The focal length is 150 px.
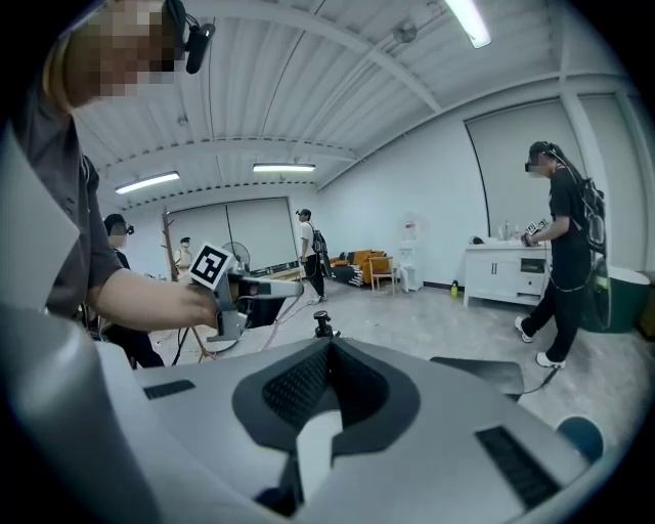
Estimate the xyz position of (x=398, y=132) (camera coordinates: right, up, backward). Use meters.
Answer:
(1.143, 2.215, -2.023)

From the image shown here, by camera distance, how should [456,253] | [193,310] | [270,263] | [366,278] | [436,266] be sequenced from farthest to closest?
[270,263]
[366,278]
[436,266]
[456,253]
[193,310]

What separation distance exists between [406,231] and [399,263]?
1.866 ft

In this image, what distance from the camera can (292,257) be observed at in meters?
4.623

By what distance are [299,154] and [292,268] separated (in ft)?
10.245

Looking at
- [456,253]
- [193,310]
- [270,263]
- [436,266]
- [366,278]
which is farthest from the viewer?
[270,263]

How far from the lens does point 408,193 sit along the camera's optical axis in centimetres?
244.2

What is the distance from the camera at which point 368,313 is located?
6.742 ft

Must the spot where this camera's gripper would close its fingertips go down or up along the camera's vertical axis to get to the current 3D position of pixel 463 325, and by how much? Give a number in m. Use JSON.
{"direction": "down", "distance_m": 0.613}

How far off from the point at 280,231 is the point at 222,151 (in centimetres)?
275.1

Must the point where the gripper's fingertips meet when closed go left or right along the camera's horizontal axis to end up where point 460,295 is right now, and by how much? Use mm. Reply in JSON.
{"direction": "right", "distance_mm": 1946}

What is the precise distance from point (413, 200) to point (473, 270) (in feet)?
5.053

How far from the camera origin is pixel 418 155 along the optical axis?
2080 millimetres

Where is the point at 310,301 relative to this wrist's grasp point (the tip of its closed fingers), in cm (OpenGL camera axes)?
(-37.6, -66.6, -277.1)

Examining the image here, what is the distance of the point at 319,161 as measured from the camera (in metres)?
3.211

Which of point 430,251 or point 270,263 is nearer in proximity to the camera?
point 430,251

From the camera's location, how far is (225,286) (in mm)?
212

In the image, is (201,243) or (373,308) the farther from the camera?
(201,243)

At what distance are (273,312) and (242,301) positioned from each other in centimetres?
6.2

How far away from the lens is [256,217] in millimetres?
3986

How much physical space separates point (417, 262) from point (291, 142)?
2.988 m

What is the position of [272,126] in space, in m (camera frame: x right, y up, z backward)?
(-0.861, 2.038, -1.769)

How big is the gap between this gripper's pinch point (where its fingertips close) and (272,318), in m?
0.205

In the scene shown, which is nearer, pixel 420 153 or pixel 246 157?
pixel 420 153

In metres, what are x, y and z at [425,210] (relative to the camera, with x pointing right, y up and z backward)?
(1.579, 0.894, -2.283)

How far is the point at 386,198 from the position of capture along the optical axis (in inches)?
112.37

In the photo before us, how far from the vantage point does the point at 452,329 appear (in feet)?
4.282
